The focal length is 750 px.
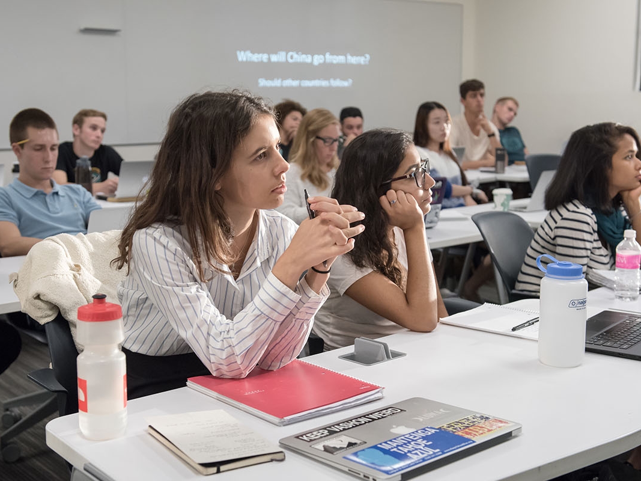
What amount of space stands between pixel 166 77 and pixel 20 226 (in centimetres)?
384

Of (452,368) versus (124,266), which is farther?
(124,266)

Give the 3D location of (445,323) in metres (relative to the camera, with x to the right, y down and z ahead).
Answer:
(0.33, 0.22, 1.99)

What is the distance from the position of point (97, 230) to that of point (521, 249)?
5.52 ft

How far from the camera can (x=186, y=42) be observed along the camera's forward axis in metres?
6.97

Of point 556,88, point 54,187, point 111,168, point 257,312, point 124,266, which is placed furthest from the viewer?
point 556,88

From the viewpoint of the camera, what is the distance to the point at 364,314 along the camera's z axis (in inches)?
84.2

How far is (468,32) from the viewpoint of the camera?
9.39 meters

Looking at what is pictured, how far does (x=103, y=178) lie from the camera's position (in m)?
5.59

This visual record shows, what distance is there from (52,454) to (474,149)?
512cm

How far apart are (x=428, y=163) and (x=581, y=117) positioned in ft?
22.8

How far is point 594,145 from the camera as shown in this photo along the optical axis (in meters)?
2.77

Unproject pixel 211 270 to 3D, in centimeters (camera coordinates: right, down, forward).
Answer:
(-23, 6, 161)

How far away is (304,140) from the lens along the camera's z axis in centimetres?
423

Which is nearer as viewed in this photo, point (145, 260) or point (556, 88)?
point (145, 260)

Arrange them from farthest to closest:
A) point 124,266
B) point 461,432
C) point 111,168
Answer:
point 111,168 > point 124,266 > point 461,432

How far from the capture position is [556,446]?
3.93 feet

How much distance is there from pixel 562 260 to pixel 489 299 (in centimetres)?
224

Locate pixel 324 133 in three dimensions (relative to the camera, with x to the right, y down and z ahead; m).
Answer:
(0.02, -0.59, 4.15)

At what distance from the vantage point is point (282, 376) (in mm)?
1528

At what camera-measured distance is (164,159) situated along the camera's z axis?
5.38ft

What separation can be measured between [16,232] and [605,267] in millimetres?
2392
